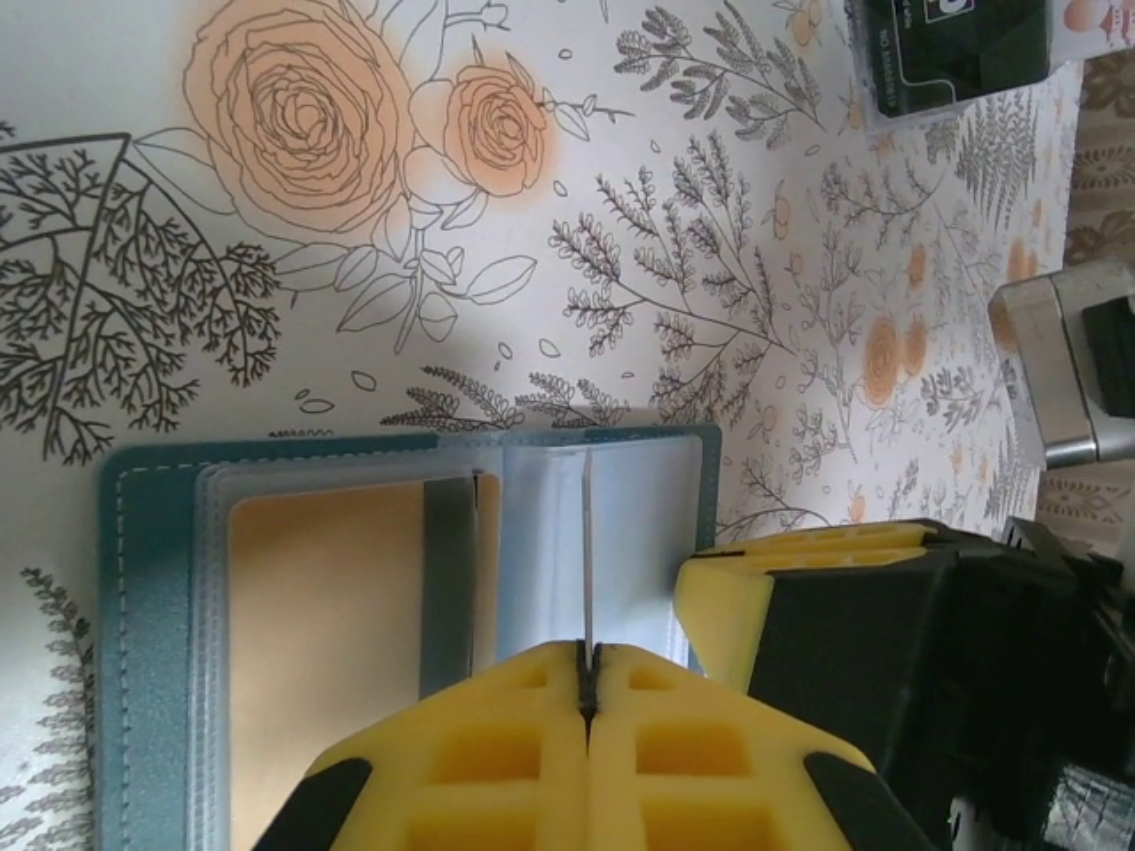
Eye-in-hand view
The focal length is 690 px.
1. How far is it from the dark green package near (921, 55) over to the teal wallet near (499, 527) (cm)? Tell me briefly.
23.4 centimetres
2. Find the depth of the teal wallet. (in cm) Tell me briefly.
About 14.7 centimetres.
